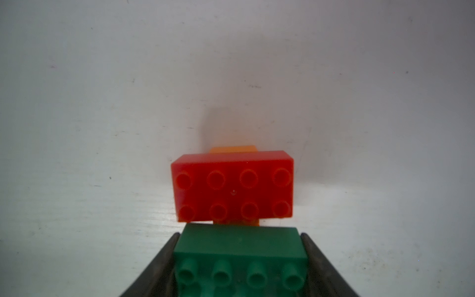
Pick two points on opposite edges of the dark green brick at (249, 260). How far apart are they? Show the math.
True size ≈ 5.3 cm
Edge pixels: (175, 260), (307, 260)
Size in pixels = 307 − 175 = 132 px
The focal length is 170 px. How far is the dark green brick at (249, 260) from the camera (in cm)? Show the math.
Depth = focal length × true size ÷ size in pixels = 170 × 5.3 ÷ 132 = 6.8 cm
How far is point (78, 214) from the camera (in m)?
0.126
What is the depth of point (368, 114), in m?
0.124
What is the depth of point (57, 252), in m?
0.130
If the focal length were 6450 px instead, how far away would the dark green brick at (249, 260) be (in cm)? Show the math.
Depth = focal length × true size ÷ size in pixels = 6450 × 5.3 ÷ 132 = 259.0 cm
